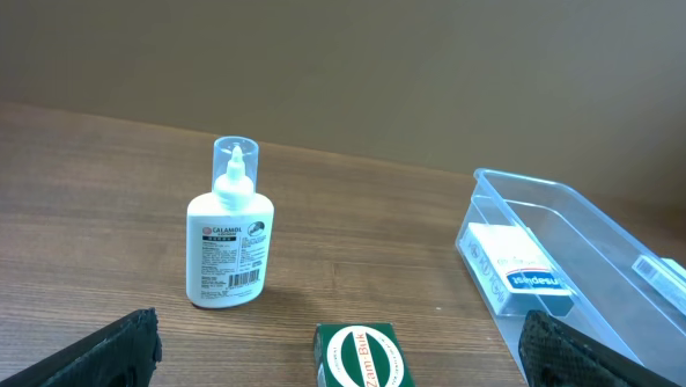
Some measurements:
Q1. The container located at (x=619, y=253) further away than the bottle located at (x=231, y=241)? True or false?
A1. True

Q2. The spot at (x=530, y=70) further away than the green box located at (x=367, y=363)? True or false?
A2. True

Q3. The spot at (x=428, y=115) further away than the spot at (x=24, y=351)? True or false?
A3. True

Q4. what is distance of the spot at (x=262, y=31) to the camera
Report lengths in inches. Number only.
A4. 20.8

